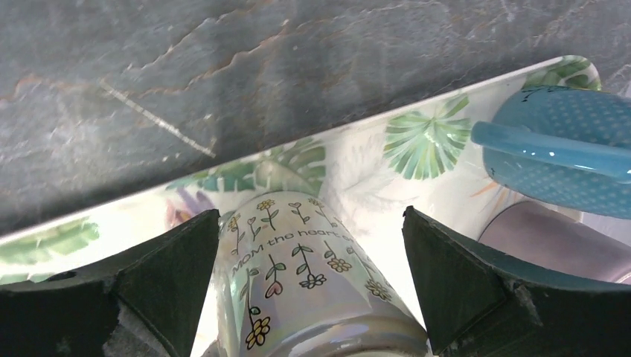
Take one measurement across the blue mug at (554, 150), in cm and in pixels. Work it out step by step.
Real size ≈ 7.7 cm
Endpoints: (547, 201), (563, 87)
Size in pixels = √((563 - 547)² + (201 - 87)²) = 115 px
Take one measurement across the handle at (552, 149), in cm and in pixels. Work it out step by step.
Real size ≈ 1.4 cm
Endpoints: (549, 162), (556, 136)
Size in pixels = √((556 - 549)² + (162 - 136)²) = 27 px
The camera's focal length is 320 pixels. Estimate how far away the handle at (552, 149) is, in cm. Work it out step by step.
Distance from the camera = focal length × real size / size in pixels = 320 × 1.4 / 27 = 16.6 cm
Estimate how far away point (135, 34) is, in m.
0.160
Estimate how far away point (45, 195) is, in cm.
17.4
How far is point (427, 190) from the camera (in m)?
0.242
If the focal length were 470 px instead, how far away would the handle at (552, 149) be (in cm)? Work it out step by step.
Distance from the camera = focal length × real size / size in pixels = 470 × 1.4 / 27 = 24.4 cm
